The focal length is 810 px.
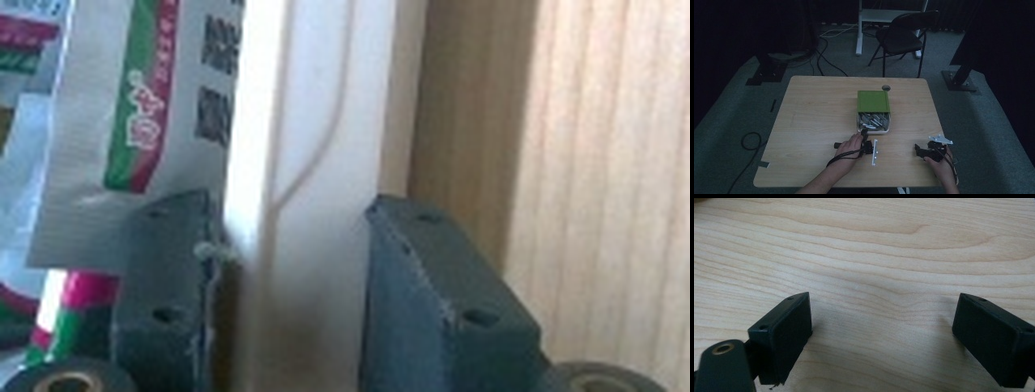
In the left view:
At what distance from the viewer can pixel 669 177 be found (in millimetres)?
122

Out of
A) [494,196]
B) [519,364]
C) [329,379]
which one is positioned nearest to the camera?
[519,364]

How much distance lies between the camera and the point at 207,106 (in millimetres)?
104

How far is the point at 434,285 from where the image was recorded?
0.266 ft

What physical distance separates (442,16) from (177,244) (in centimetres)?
9.0

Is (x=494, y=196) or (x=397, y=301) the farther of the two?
(x=494, y=196)

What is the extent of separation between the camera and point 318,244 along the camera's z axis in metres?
0.097

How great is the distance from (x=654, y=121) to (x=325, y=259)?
56mm

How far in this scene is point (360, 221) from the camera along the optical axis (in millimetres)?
100

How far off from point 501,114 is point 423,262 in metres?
0.068

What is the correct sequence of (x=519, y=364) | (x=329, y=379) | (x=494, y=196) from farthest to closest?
1. (x=494, y=196)
2. (x=329, y=379)
3. (x=519, y=364)

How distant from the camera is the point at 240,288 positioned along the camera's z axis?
0.309 ft

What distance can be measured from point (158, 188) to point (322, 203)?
0.83 inches

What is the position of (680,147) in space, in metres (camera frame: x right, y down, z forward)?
(0.046, -0.006, 0.122)

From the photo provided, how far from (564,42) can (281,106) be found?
6.2 centimetres

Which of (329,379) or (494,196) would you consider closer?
(329,379)

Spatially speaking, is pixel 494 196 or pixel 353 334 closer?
pixel 353 334

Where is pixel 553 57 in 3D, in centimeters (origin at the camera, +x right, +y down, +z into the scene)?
(3.3, -2.2, 14.0)

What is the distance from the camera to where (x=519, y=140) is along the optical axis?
0.471ft

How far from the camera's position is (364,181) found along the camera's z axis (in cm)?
10.0

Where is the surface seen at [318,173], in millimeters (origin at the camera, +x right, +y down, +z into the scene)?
(-3, -3, 97)

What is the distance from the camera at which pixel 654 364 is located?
4.73 inches

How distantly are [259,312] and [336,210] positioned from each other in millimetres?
15
